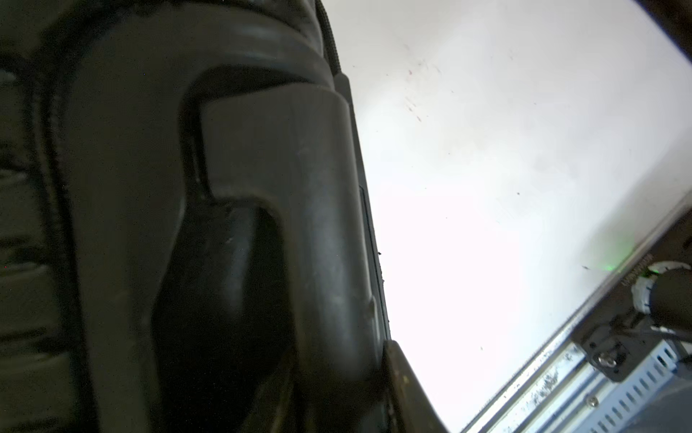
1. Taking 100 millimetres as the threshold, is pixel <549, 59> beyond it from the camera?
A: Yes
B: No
A
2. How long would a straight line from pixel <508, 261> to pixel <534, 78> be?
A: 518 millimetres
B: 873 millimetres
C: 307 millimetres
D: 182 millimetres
D
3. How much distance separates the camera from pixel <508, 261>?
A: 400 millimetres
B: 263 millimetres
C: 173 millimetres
B
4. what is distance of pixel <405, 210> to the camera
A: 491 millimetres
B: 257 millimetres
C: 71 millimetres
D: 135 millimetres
B
